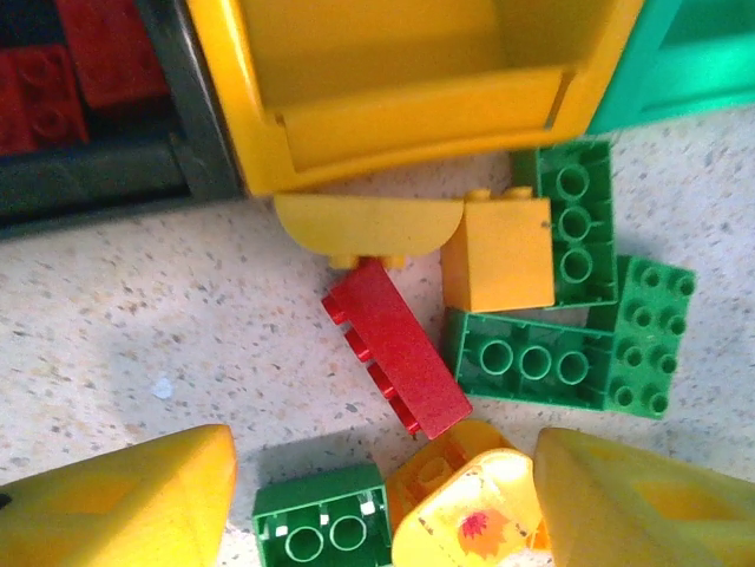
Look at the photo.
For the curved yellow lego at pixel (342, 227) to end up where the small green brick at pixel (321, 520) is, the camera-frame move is 0.9 centimeters to the left, 10.4 centimeters down and 1.4 centimeters forward.
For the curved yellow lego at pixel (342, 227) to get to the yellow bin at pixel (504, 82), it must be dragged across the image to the right.
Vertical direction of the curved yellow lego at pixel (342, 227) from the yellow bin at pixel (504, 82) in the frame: down
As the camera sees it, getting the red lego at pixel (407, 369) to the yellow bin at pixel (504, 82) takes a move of 2.9 centimeters to the right, 9.3 centimeters up and 2.0 centimeters back.
